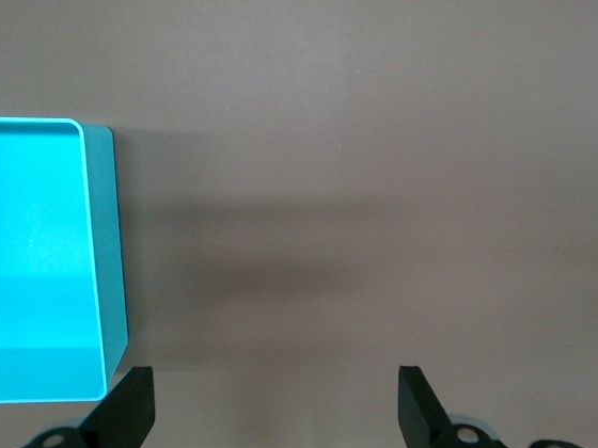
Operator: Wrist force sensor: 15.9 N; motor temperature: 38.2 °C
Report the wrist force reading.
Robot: 15.9 N
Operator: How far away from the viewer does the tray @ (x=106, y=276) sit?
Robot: 48.3 cm.
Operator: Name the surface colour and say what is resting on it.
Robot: A blue bin on a grey surface
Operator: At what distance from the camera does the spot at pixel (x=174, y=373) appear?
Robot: 60.0 cm.
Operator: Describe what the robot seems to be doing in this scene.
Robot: The open gripper is hovering over a mostly bare surface and isn't holding anything, so the exact task is unclear.
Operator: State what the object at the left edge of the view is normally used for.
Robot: It is normally used for holding or storing small items.
